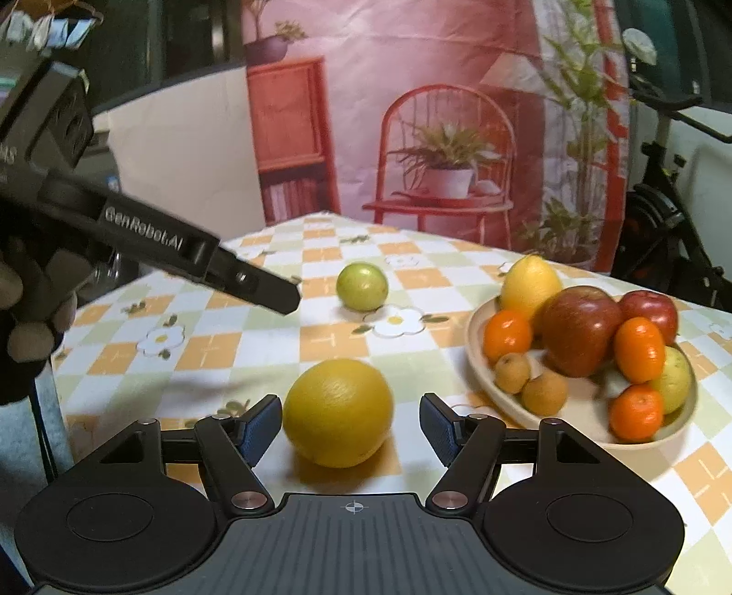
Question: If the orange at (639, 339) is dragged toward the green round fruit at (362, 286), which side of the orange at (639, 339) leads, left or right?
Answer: left

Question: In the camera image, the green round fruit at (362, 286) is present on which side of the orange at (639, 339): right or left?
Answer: left

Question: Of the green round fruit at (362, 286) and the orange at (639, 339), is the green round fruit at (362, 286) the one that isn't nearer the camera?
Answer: yes

